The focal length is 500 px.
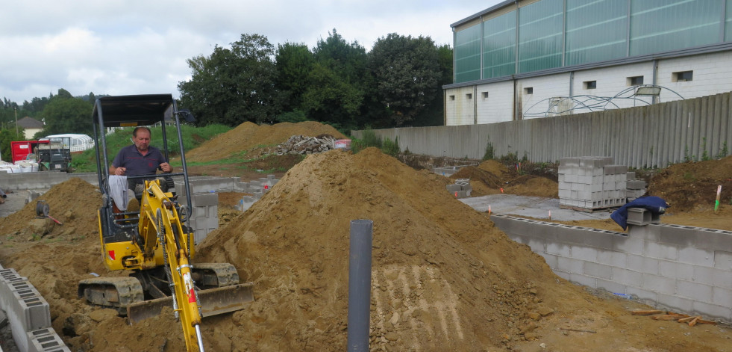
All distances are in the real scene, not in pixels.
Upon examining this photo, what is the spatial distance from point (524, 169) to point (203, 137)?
24.9 m

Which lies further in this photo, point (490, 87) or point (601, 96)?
point (490, 87)

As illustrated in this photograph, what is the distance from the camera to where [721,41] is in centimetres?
1727

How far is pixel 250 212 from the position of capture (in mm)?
7742

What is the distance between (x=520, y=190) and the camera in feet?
53.8

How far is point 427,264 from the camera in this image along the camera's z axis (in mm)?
6168

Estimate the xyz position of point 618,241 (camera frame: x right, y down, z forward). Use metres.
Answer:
(3.65, 0.94, 7.21)

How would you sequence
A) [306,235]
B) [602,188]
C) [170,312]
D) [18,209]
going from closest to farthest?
[170,312]
[306,235]
[602,188]
[18,209]

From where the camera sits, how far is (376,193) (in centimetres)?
683

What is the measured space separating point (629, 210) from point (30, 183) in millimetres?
20668

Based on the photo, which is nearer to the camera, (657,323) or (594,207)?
(657,323)

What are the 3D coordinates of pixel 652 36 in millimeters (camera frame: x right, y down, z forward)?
(11417, -5530, 19828)

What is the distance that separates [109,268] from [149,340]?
121cm

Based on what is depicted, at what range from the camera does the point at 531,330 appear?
5.96 meters

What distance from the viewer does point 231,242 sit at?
273 inches

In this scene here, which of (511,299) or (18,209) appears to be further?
(18,209)

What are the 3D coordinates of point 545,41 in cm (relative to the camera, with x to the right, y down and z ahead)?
(916, -684, 2534)

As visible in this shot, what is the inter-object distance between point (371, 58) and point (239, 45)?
40.7 feet

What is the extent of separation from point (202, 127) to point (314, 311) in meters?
36.9

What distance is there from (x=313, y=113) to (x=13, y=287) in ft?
128

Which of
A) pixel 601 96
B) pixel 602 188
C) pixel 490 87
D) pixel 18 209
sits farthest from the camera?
pixel 490 87

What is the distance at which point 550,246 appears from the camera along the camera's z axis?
7.99 metres

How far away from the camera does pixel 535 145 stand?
19359mm
